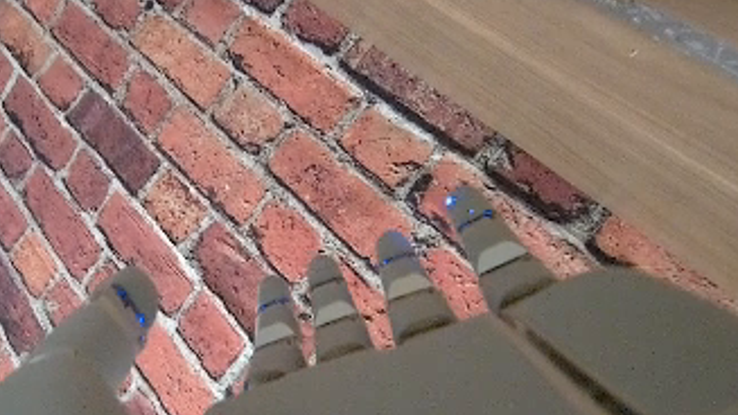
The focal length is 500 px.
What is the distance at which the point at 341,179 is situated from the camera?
1.832ft

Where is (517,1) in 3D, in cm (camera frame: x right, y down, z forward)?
(7.8, -10.6, 31.3)

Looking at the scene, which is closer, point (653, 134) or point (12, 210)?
point (653, 134)

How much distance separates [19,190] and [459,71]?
640 mm

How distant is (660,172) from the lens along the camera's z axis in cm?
37.8

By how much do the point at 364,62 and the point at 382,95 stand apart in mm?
45

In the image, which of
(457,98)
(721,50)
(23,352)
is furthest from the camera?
(23,352)

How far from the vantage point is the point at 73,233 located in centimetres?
62.7

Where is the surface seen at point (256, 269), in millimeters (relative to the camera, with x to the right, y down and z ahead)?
(-130, 65, 557)

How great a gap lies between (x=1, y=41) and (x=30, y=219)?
0.314m

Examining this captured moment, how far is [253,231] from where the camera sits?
567mm

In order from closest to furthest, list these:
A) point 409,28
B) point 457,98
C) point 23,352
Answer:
point 409,28 → point 457,98 → point 23,352

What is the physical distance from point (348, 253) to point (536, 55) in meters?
0.259

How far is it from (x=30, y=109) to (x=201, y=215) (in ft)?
1.218

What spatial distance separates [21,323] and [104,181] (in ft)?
0.749

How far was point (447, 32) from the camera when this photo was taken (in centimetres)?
41.7

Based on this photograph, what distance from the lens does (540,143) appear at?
1.579ft

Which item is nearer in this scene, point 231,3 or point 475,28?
point 475,28

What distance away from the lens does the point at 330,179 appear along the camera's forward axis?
1.839ft

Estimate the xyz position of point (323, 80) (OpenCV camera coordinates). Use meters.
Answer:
(-0.056, -0.135, 0.589)

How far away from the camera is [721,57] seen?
24.9cm

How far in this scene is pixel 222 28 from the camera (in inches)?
25.08

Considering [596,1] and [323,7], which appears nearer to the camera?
[596,1]
